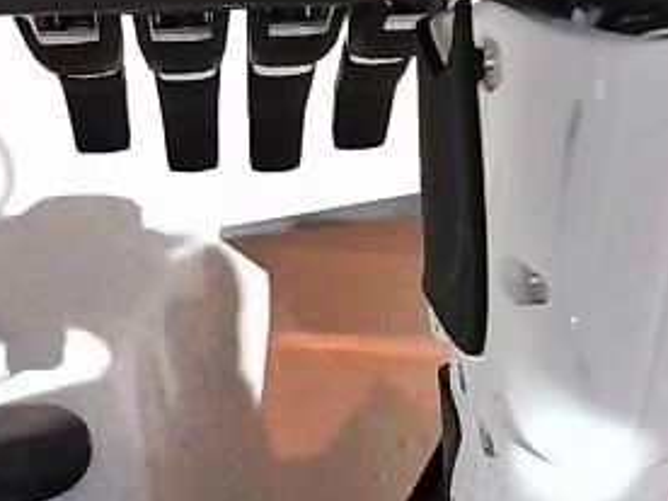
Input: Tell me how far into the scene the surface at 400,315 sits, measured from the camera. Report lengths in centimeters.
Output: 59.6 centimeters.
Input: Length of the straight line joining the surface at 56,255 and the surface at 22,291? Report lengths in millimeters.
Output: 33 millimeters.
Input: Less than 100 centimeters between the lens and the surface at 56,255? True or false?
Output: True.
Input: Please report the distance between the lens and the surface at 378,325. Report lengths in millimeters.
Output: 588 millimeters.
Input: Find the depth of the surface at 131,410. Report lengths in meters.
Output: 0.507 meters.
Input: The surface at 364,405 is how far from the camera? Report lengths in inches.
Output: 22.5 inches.
